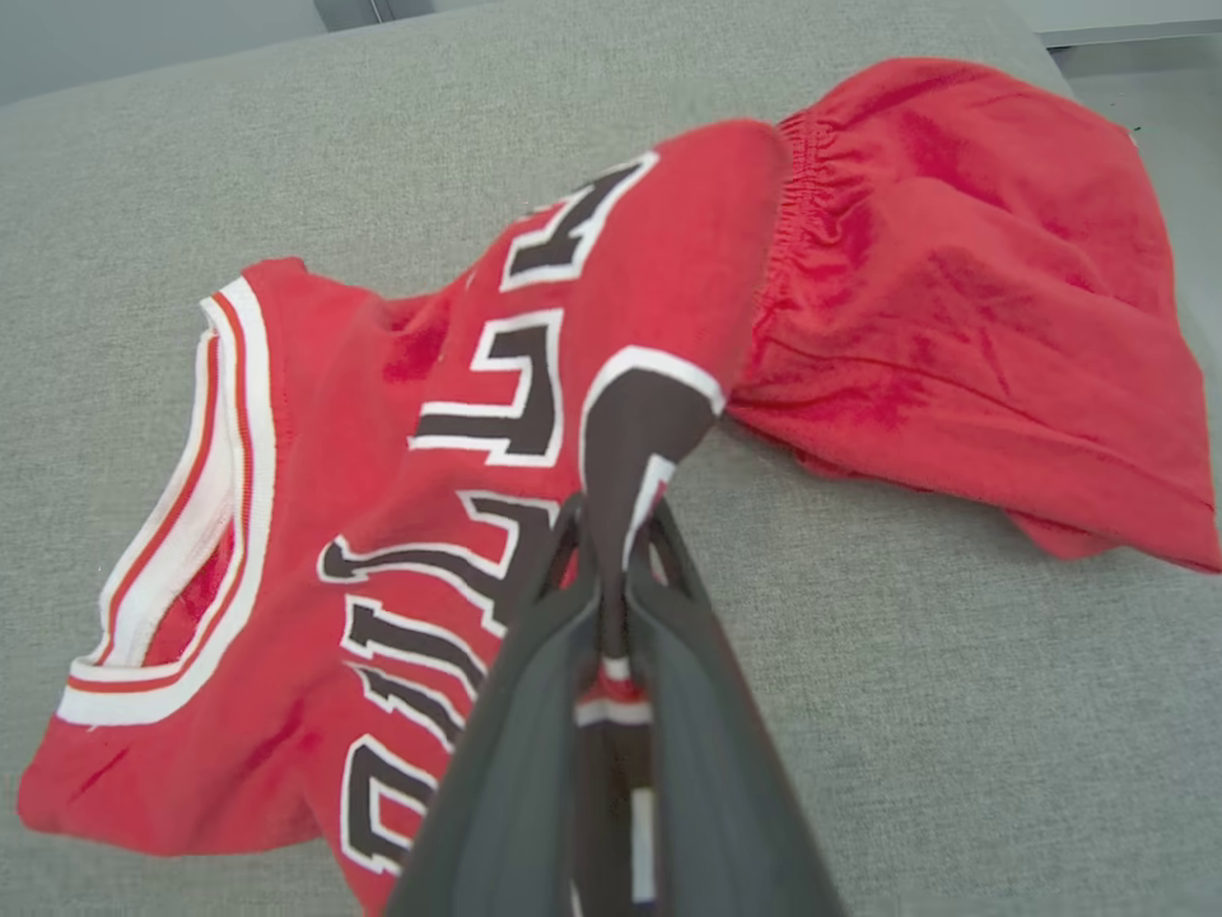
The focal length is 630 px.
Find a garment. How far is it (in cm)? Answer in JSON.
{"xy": [875, 271], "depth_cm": 17.9}
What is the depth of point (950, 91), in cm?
21.5
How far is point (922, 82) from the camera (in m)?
0.213
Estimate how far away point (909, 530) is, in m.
0.207
